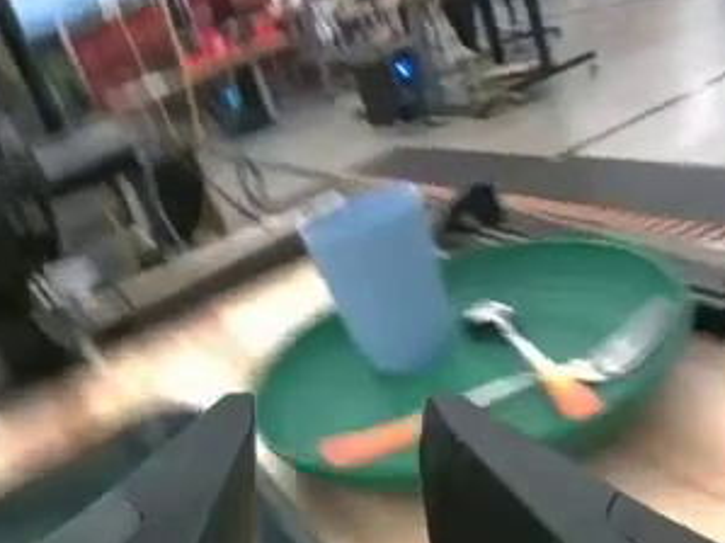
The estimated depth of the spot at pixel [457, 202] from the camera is 741mm.
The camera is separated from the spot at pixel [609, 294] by 506mm.
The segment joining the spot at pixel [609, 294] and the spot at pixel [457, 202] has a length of 256mm.
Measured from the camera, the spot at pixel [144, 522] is 66mm away.
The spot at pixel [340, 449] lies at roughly 453mm from the camera.
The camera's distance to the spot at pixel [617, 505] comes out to 75mm.
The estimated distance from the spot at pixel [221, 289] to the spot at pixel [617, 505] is 732mm.
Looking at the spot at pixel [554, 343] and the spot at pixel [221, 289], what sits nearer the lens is the spot at pixel [554, 343].
